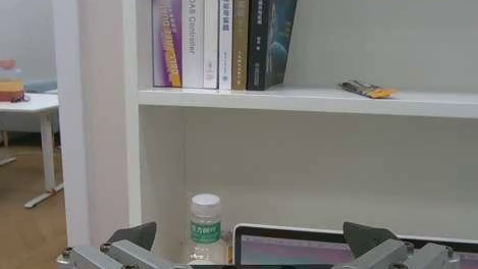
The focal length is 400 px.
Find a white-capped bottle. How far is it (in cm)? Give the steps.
Location: (206, 250)
Edges: (189, 228), (220, 229)
Apparent size = √((220 − 189)² + (229 − 228)²) = 31 px
True size ≈ 4.1 cm
Distance = focal length × true size / apparent size = 400 × 4.1 / 31 = 52.9 cm
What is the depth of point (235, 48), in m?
0.542
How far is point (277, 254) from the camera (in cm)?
43.7
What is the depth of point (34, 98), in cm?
333.0
